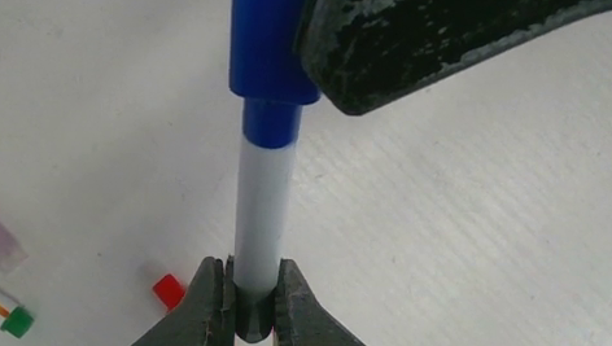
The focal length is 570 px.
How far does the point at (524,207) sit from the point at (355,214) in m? Around 0.066 m
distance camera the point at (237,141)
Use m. Around 0.209 m
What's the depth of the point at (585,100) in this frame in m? Around 0.224 m
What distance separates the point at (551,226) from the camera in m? Around 0.224 m
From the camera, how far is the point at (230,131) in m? Around 0.208 m
